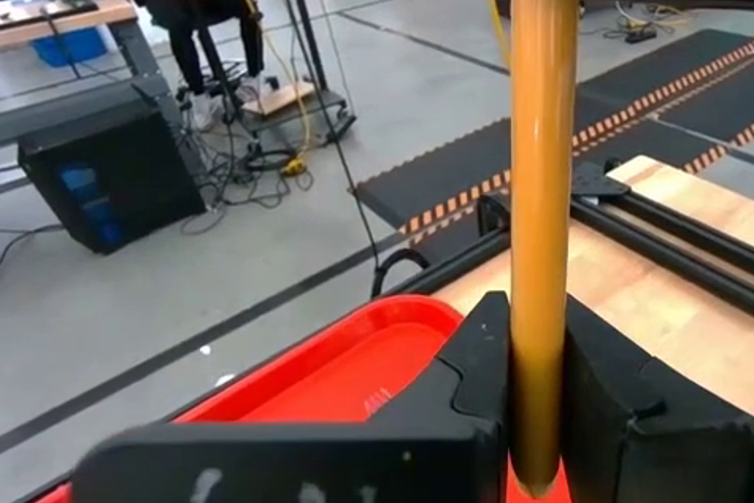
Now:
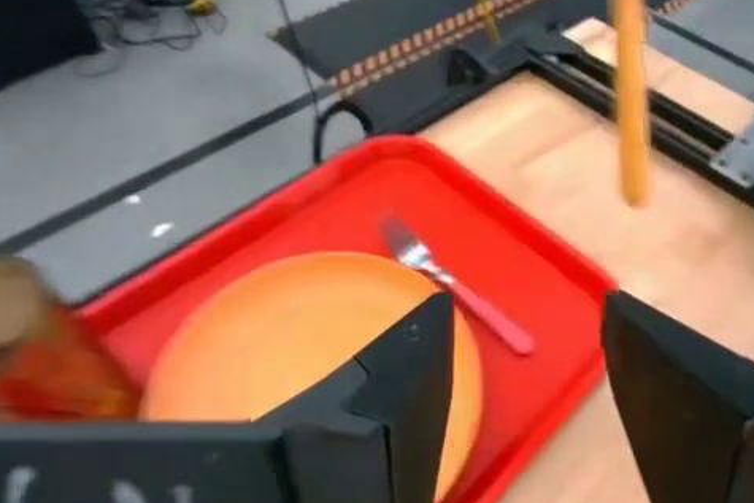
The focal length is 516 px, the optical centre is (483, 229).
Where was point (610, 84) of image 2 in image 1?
[661, 226]
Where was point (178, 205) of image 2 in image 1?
[245, 355]
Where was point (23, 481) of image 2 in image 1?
on the gripper
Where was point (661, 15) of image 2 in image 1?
[734, 146]
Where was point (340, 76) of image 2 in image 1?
[410, 225]
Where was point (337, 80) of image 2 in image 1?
[407, 228]
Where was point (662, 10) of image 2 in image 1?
[735, 142]
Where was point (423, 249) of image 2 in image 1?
hidden
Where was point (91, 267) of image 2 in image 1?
[154, 420]
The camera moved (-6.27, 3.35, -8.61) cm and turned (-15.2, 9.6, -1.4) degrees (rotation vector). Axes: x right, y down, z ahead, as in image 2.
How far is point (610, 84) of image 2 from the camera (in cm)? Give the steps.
In image 1: (661, 226)
Lens distortion: small
With the camera's turn undone = (661, 226) rotated by (15.2, -9.6, 1.4) degrees = (575, 92)
Disparity in x = 575 − 610 = -35 px
Pixels from centre = 575 − 483 = 92 px
Depth = (focal length × move right − pixels from centre × move ahead) ÷ disparity = (516 × (-6.27) − 92 × (-8.61)) ÷ (-35) = (-3235.32 − (-792.12)) ÷ (-35) = -2443.2 ÷ (-35) = 69.8 cm
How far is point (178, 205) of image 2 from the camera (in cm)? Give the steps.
In image 1: (245, 355)
Lens distortion: small
With the camera's turn undone = (245, 355) rotated by (15.2, -9.6, 1.4) degrees = (137, 213)
Disparity in x = 137 − 178 = -41 px
Pixels from centre = 137 − 483 = -346 px
Depth = (focal length × move right − pixels from centre × move ahead) ÷ disparity = (516 × (-6.27) − (-346) × (-8.61)) ÷ (-41) = (-3235.32 − 2979.06) ÷ (-41) = -6214.38 ÷ (-41) = 151.6 cm
